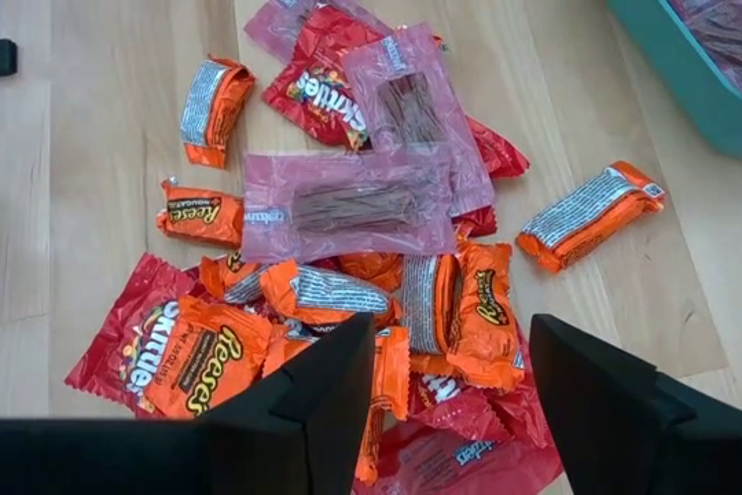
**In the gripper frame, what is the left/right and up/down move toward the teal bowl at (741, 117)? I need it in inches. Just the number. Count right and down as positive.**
5.6, -1.7

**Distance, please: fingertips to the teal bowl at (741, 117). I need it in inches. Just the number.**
7.4

